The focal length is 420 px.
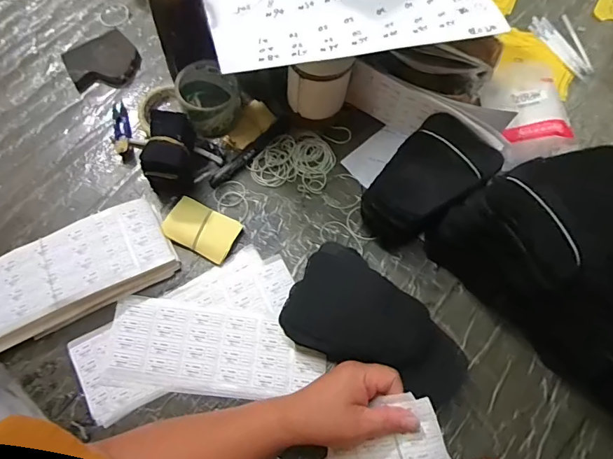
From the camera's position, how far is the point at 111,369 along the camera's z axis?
46.8 centimetres

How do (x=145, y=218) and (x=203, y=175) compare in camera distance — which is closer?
(x=145, y=218)

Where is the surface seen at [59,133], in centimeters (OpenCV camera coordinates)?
(-35.9, -13.9, 57.9)

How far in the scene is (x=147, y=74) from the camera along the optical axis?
63.5 cm

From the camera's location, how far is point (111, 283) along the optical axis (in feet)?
1.578

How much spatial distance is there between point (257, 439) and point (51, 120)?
0.527m

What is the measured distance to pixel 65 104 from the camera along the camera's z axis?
602 millimetres

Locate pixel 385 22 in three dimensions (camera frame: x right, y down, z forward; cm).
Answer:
(8.5, -22.6, 46.6)

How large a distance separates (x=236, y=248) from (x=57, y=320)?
229 millimetres

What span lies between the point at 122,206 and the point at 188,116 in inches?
5.74

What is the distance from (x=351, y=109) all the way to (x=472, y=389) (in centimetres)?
40.3

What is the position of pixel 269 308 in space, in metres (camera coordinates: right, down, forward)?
(-0.046, 0.098, 0.514)

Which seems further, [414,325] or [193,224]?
[193,224]

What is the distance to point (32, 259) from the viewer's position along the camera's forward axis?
1.548 ft

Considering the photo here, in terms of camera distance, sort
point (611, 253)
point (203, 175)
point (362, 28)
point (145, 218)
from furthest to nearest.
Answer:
point (203, 175) > point (145, 218) > point (362, 28) > point (611, 253)

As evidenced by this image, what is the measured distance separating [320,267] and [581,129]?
1.437 ft

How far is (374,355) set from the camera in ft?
1.575

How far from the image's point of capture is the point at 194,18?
0.543 meters

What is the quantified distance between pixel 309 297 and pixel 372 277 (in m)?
0.077

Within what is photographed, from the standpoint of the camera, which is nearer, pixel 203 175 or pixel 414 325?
pixel 414 325

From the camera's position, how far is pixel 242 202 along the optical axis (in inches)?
22.36

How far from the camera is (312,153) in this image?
595 millimetres

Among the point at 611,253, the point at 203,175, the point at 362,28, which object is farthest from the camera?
the point at 203,175
